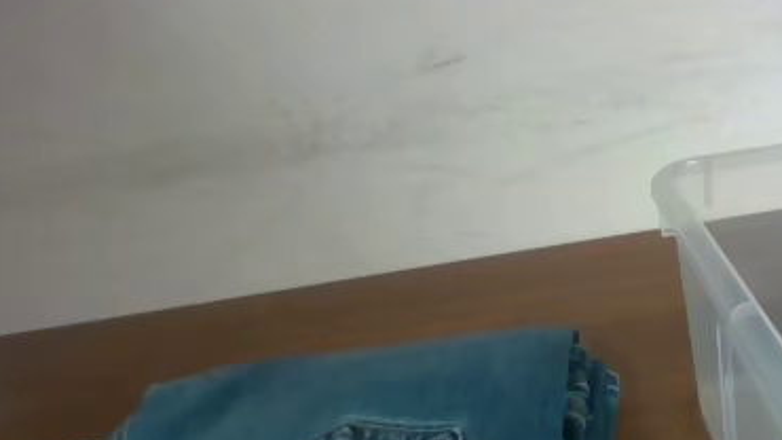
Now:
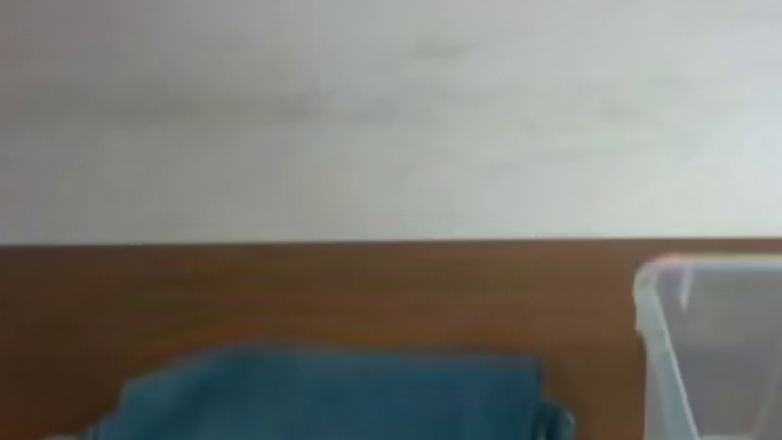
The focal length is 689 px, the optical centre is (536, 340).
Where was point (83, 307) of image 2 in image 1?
[123, 363]
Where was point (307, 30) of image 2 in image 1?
[313, 66]
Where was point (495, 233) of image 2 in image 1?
[521, 244]
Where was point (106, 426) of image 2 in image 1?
[129, 422]
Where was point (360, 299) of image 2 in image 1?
[390, 317]
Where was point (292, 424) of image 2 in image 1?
[317, 398]
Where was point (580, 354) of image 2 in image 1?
[619, 327]
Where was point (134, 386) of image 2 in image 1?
[158, 388]
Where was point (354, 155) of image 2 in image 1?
[371, 184]
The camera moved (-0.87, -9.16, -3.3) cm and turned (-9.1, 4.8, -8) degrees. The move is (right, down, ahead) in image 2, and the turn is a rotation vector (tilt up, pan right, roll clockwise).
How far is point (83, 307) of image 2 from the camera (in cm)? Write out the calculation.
Same point in image 1: (123, 363)
Lens distortion: small
Without the rotation = (123, 363) rotated by (9.1, -4.8, 8) degrees = (42, 185)
Parallax in y = 185 - 307 = -122 px
Pixels from centre = 185 - 340 = -155 px
Depth = (focal length · move down - pixels from centre · move ahead) / parallax = (689 · (-9.16) - (-155) · (-3.3)) / (-122) = (-6311.24 - 511.5) / (-122) = -6822.74 / (-122) = 55.9 cm
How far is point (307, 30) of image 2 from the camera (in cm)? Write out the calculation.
Same point in image 1: (313, 66)
Lens distortion: small
Without the rotation = (313, 66) rotated by (9.1, -4.8, 8) degrees = (279, -119)
Parallax in y = -119 - 30 = -149 px
Pixels from centre = -119 - 340 = -459 px
Depth = (focal length · move down - pixels from centre · move ahead) / parallax = (689 · (-9.16) - (-459) · (-3.3)) / (-149) = (-6311.24 - 1514.7) / (-149) = -7825.94 / (-149) = 52.5 cm
